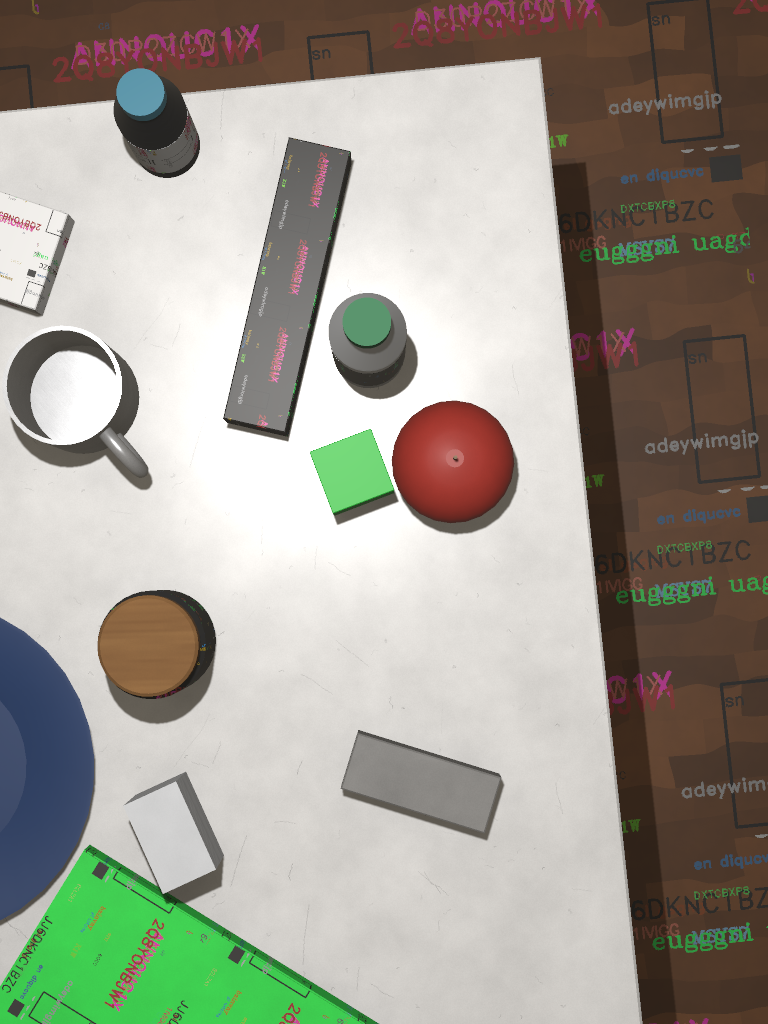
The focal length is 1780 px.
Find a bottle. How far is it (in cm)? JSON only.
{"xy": [368, 339], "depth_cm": 109.1}
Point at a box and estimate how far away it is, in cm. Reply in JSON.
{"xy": [288, 287], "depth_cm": 120.5}
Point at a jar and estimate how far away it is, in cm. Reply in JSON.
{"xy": [156, 643], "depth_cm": 113.7}
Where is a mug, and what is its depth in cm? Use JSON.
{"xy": [73, 394], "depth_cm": 123.5}
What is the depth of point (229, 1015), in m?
1.20
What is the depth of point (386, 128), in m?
1.25
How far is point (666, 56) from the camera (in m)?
1.93
